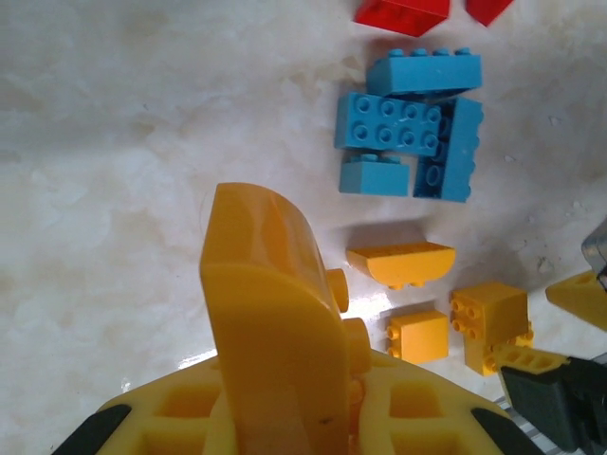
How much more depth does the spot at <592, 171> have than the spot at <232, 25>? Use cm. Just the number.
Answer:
9.2
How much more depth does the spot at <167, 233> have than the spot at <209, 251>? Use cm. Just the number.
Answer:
16.8
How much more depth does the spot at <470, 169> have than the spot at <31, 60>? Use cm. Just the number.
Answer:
4.6
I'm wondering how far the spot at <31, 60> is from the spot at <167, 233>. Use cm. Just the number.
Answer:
11.1
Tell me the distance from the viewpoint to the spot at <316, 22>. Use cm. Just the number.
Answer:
22.7
